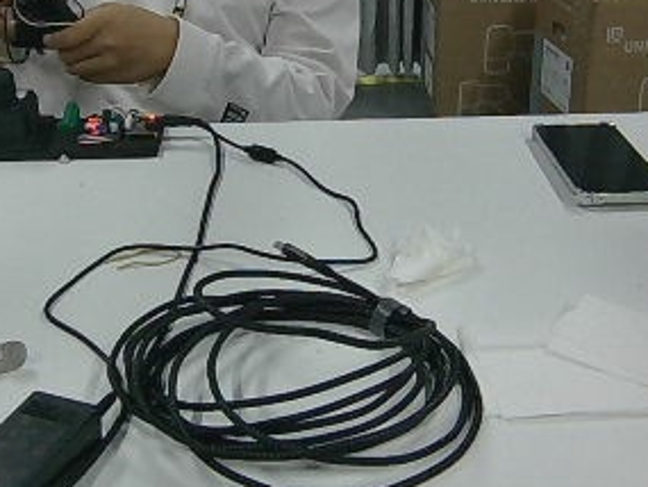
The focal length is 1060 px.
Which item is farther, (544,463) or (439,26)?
(439,26)

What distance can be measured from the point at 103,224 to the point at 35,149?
174 millimetres

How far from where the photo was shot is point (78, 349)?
71.1cm

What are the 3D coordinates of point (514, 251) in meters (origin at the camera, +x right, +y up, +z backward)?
(0.146, -0.006, -0.825)

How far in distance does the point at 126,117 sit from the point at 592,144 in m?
0.444

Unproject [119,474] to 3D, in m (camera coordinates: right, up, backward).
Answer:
(-0.115, -0.130, -0.598)

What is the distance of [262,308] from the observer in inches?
28.81

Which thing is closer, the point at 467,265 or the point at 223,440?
the point at 223,440

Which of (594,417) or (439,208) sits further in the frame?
(439,208)

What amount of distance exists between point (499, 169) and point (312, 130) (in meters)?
0.197

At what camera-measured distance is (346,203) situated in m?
0.903

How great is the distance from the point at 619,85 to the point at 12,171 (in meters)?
1.842

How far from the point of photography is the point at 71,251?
0.832m

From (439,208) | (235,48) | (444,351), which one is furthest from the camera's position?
(235,48)

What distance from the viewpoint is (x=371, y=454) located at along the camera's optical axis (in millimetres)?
612

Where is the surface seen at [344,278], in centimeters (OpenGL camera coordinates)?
(1.4, -2.5, -76.1)

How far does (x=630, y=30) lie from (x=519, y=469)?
2030 mm

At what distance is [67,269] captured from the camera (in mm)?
806

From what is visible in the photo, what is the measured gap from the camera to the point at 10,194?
928 millimetres

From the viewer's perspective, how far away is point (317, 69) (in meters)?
1.331

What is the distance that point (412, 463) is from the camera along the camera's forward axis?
0.607 m

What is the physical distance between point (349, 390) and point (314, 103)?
0.708 meters

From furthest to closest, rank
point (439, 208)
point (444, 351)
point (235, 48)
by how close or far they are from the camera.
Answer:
1. point (235, 48)
2. point (439, 208)
3. point (444, 351)
